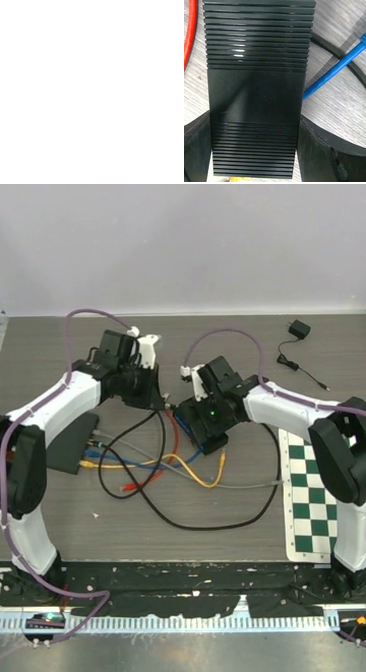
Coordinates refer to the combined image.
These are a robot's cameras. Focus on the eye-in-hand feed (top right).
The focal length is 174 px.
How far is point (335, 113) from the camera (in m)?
0.157
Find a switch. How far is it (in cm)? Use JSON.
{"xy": [256, 88], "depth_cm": 11.7}
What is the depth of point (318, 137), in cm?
9.0
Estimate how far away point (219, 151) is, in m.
0.133
